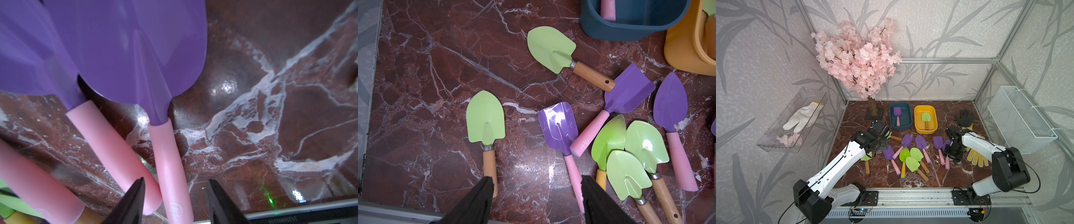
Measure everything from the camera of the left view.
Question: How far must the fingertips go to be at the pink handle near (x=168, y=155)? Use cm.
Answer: roughly 2.2 cm

